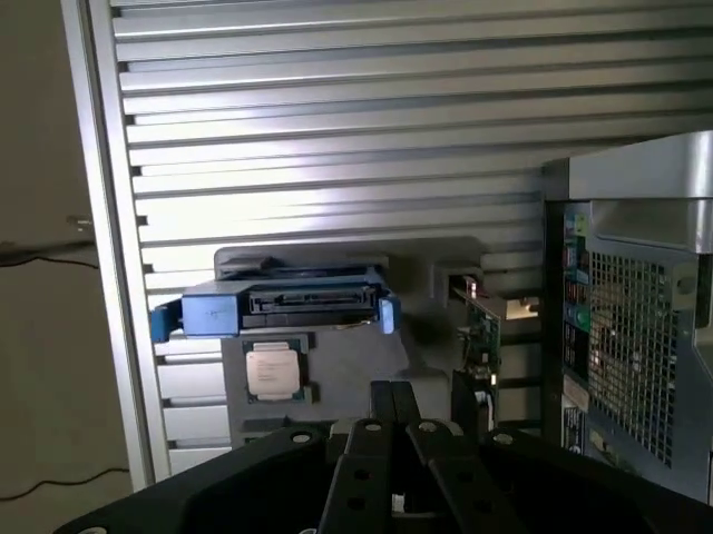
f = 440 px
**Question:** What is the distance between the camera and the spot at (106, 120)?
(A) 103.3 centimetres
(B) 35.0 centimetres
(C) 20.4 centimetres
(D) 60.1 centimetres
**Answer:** (B) 35.0 centimetres

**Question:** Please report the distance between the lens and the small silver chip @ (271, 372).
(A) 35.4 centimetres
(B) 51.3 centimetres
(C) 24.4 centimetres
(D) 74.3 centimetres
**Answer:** (A) 35.4 centimetres

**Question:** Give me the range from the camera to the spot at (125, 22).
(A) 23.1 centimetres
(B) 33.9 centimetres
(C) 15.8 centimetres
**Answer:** (B) 33.9 centimetres

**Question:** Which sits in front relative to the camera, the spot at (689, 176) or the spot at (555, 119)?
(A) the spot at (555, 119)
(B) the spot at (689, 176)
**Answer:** (B) the spot at (689, 176)

